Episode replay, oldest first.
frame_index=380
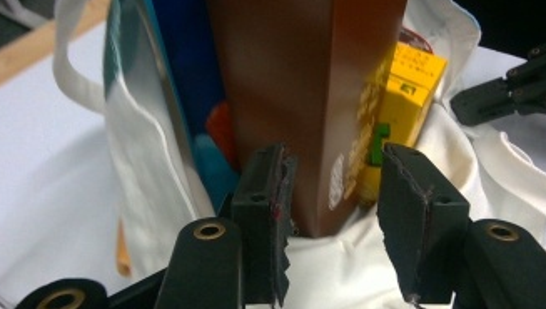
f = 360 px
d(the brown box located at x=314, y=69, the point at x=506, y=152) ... 15.0 centimeters
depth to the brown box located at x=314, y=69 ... 12.1 centimeters
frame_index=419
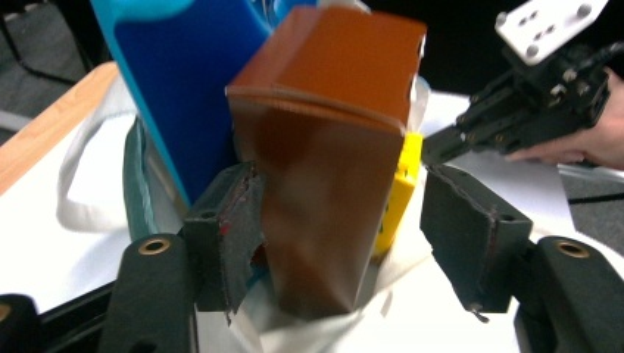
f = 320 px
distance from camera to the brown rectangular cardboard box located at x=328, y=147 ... 10.3 centimeters
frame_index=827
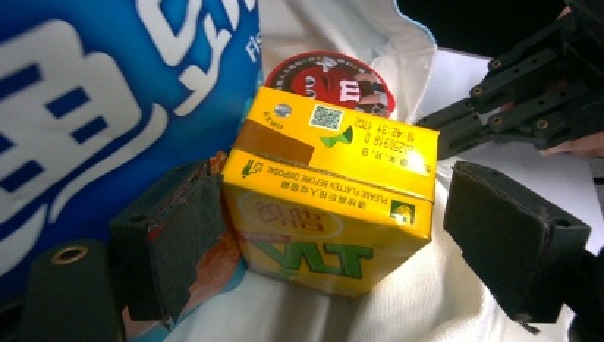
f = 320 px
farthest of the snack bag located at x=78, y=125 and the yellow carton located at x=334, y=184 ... The yellow carton
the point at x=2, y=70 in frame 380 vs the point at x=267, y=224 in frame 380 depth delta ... 31.2 centimeters
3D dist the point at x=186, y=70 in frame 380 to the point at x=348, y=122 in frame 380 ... 7.1 centimeters
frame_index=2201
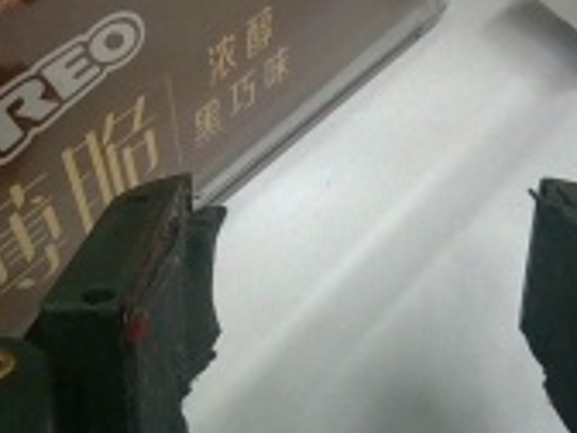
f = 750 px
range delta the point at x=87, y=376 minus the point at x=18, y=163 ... -3.5 centimeters
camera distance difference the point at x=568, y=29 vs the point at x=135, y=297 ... 11.4 centimeters
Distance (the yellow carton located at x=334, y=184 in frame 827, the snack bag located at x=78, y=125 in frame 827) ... 6.4 centimeters
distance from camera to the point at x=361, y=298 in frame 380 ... 18.5 centimeters
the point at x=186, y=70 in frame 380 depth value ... 15.4 centimeters
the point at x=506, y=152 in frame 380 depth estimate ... 20.2 centimeters
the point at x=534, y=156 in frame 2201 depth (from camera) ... 15.6 centimeters
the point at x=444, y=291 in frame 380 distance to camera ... 7.6 centimeters
